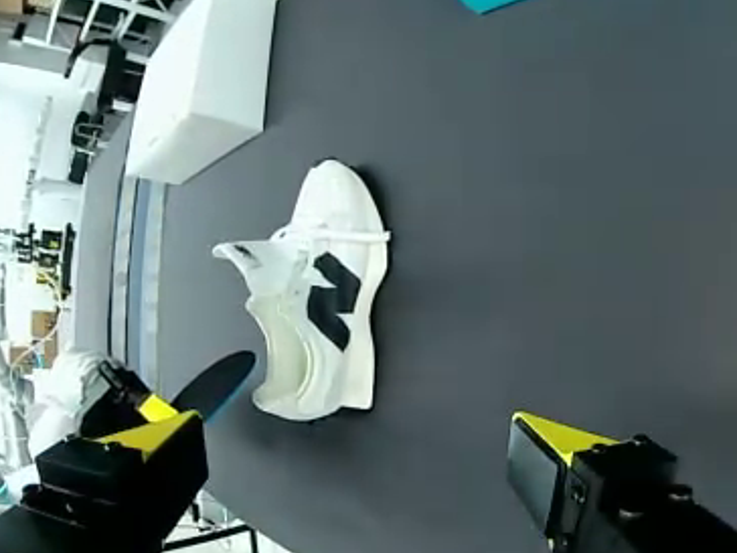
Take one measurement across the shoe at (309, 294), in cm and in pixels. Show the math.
Actual size ~ 14.7 cm
Edges: (248, 311), (383, 274)
Size in pixels = sqrt((383 - 248)**2 + (311 - 274)**2) = 140 px
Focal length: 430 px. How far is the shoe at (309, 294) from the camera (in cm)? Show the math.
Depth = focal length * actual size / size in pixels = 430 * 14.7 / 140 = 45.1 cm
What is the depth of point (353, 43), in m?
0.54
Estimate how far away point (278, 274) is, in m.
0.40
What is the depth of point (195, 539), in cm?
163.8
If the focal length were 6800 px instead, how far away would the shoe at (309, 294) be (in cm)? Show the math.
Depth = focal length * actual size / size in pixels = 6800 * 14.7 / 140 = 714.0 cm
